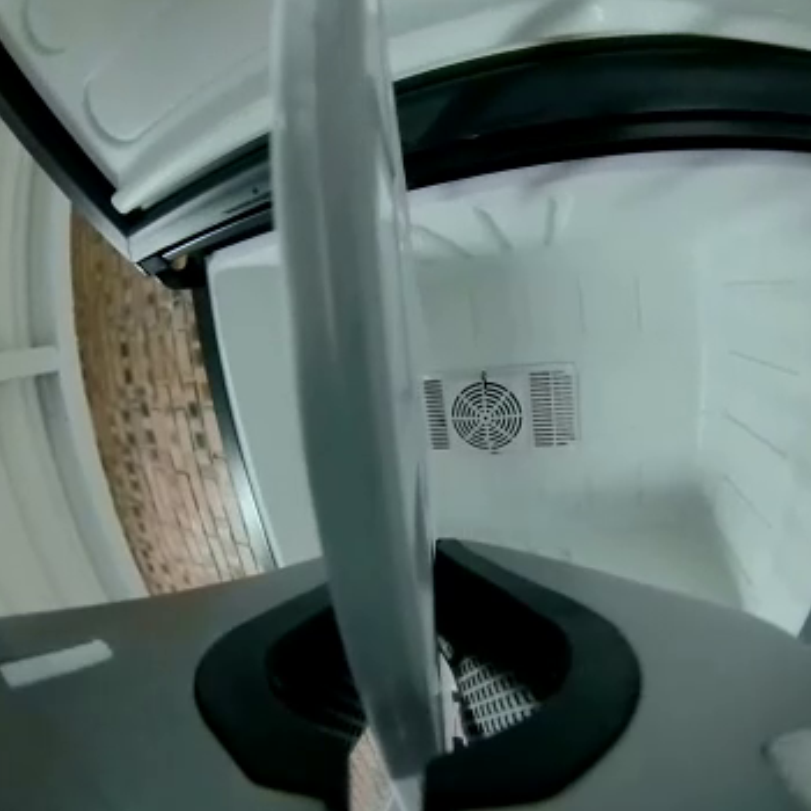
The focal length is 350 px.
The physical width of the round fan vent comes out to 8.3cm.
